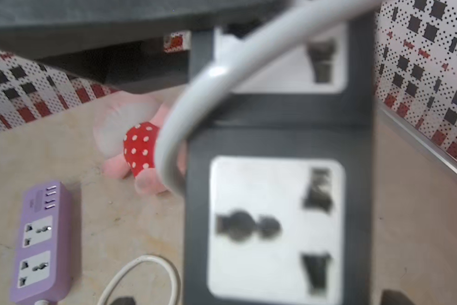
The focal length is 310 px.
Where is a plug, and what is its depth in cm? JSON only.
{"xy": [40, 276], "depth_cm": 35.8}
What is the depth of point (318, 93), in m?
0.076
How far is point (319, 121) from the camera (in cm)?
7.6
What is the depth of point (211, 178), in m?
0.080
